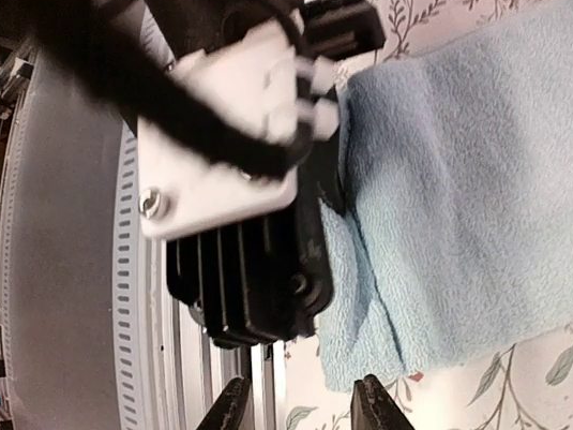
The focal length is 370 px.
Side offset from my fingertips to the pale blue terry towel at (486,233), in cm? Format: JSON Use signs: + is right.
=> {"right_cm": 9.3}
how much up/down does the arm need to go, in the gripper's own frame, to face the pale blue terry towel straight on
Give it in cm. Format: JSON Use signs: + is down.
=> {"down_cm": -0.4}
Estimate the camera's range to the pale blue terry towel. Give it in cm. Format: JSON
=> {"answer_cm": 16.4}
